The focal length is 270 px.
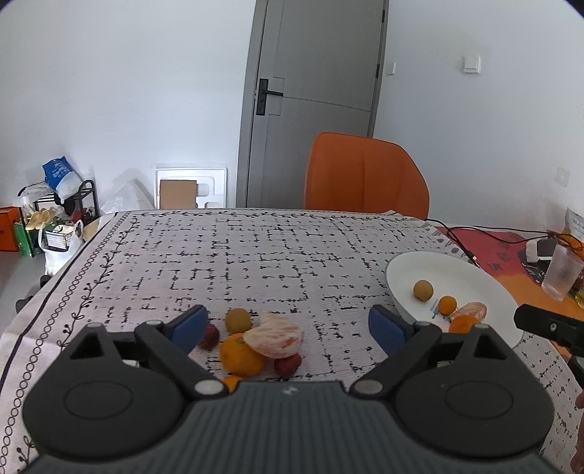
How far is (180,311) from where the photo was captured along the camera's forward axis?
25.6cm

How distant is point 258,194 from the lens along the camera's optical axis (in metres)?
1.75

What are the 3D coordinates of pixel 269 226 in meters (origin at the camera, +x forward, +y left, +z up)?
(0.477, 0.036, 0.031)

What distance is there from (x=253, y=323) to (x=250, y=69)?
158.6 cm

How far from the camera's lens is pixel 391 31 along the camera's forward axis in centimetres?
129.8

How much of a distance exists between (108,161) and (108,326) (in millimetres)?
1692

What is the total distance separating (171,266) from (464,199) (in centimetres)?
114.9

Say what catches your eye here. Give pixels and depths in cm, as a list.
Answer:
- orange [240, 356]: 19.7 cm

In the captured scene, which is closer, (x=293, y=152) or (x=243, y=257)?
(x=243, y=257)

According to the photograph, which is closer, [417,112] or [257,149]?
[417,112]

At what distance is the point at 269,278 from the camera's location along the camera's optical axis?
330 mm

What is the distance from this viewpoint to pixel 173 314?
253mm

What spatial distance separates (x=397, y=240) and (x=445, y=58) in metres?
1.15

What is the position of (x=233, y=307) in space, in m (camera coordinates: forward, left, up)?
(0.276, 0.060, -0.067)

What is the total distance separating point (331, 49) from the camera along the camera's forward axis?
1389 mm

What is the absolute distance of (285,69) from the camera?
141.0 centimetres

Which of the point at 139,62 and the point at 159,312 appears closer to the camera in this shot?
the point at 159,312

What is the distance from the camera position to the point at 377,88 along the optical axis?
155.2cm
